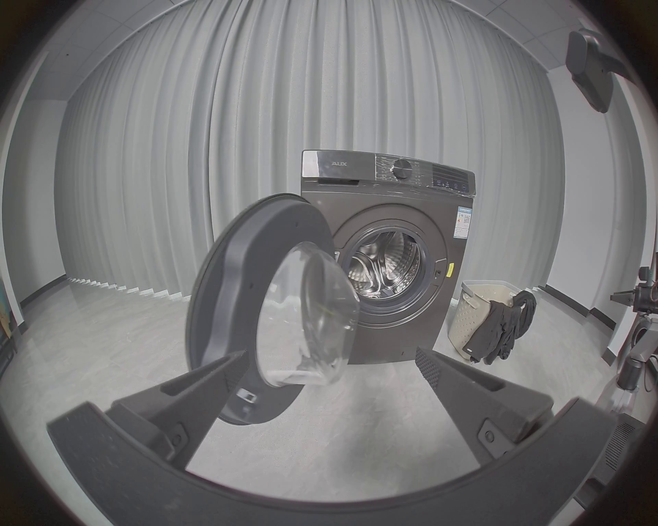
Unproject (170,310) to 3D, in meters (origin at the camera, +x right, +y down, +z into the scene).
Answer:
(-1.141, 0.346, 1.000)

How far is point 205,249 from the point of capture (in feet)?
3.517

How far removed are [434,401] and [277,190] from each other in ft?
4.259

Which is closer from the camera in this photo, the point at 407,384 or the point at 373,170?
the point at 373,170

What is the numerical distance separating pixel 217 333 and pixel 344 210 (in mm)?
454

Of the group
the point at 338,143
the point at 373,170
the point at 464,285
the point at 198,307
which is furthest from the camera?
the point at 338,143

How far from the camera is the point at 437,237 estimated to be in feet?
1.799

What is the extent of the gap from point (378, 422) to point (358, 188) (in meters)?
0.786

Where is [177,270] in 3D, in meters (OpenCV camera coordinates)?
(-1.125, 0.061, 1.080)

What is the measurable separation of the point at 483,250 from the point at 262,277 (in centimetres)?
161.3

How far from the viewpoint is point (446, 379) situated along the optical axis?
0.067 metres

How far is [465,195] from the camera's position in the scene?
486mm

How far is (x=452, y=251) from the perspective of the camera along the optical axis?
0.560 m

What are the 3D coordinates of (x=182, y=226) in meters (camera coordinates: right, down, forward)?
(-1.014, -0.249, 1.019)

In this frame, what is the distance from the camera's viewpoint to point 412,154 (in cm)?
91.5

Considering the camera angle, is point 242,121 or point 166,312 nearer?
point 242,121

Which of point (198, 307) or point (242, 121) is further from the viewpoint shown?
point (242, 121)

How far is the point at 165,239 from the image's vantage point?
3.359ft

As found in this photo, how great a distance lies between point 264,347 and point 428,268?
1.904 feet

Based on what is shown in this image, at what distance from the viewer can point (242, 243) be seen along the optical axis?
0.622 ft

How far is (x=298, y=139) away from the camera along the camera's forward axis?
884mm

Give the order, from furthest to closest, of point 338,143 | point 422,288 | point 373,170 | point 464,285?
point 338,143 → point 464,285 → point 422,288 → point 373,170

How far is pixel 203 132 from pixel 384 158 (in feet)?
3.542
